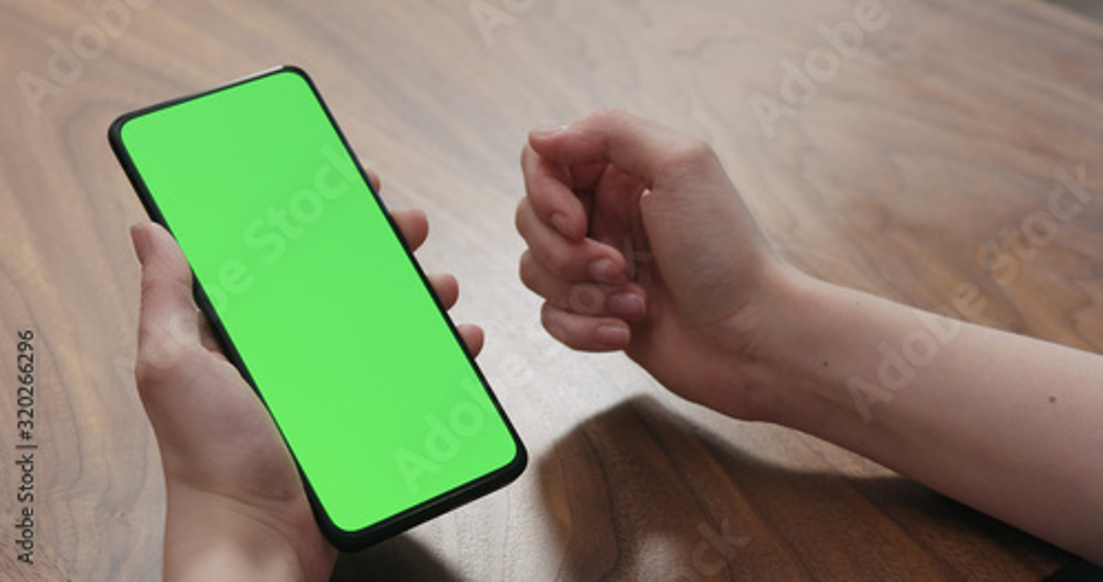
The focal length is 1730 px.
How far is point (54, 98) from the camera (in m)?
0.670
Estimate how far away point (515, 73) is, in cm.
70.1
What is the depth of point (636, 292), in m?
0.619
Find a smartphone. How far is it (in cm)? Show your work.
Position in the image: (320, 305)
Endpoints: (193, 98), (448, 508)
Apparent size = sqrt((448 - 193)**2 + (508 - 98)**2) = 483 px
True size ~ 15.8 cm
Distance = focal length * true size / apparent size = 1730 * 15.8 / 483 = 56.6 cm
